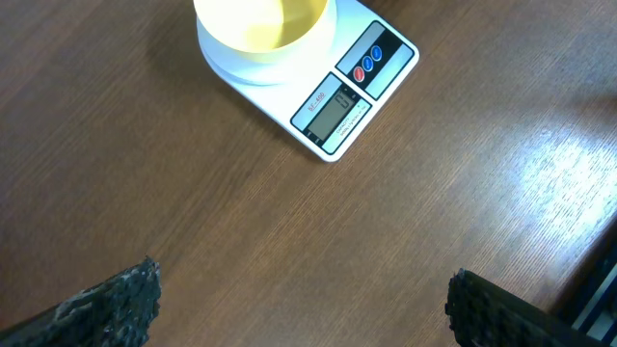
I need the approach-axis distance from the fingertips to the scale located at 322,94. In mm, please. 248 mm.
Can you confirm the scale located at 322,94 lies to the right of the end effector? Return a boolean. True
